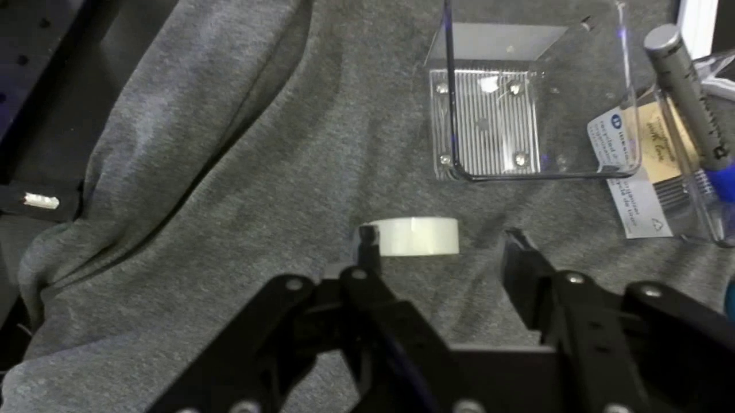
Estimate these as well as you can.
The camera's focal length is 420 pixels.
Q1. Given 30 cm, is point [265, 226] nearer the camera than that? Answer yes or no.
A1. Yes

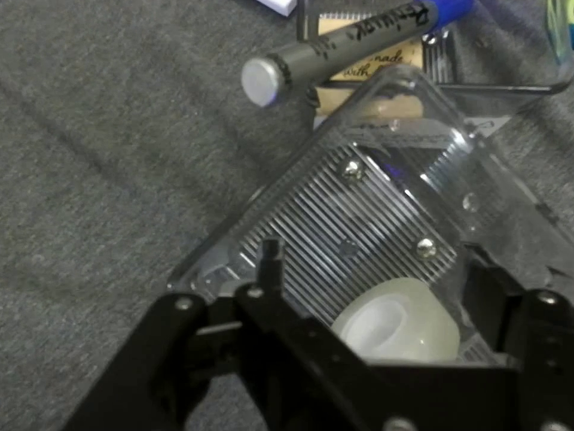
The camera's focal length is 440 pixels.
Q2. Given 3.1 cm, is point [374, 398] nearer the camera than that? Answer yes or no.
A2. No

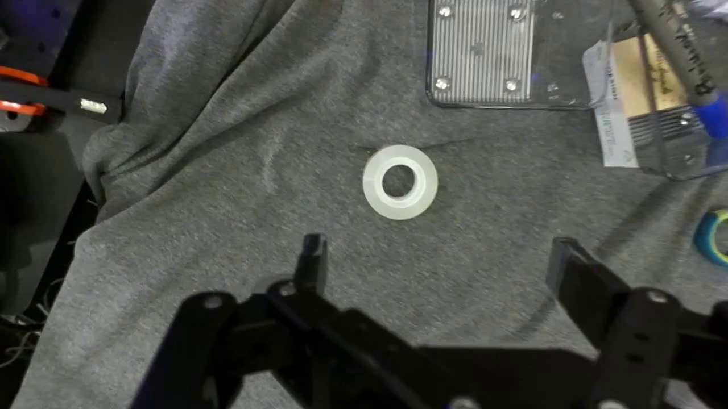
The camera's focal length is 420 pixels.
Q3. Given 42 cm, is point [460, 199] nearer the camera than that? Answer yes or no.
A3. Yes

